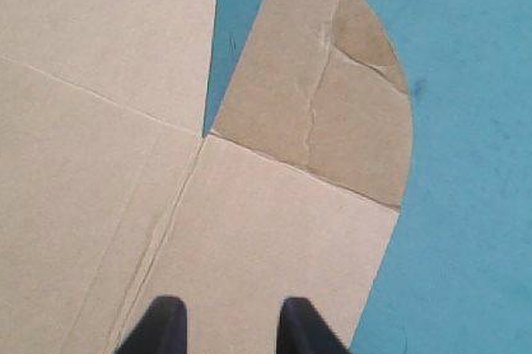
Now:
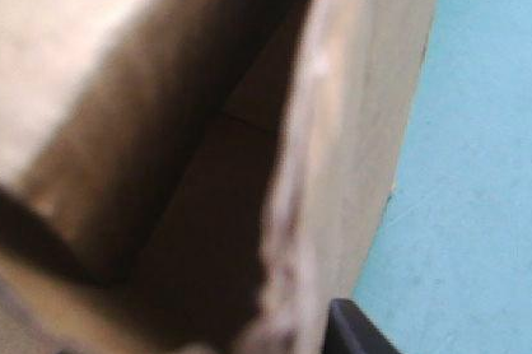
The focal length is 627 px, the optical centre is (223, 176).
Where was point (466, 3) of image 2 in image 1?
out of view
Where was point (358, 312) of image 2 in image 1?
on the gripper
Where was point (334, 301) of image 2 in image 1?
on the gripper
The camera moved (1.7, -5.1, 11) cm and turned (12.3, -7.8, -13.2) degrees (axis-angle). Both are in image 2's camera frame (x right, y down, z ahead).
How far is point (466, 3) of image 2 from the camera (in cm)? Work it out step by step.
Match in image 1: out of view, so can't triangulate
Depth ≈ 25.7 cm
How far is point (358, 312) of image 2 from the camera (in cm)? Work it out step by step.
Match in image 1: it moves with the camera, so can't triangulate
Depth ≈ 11.2 cm
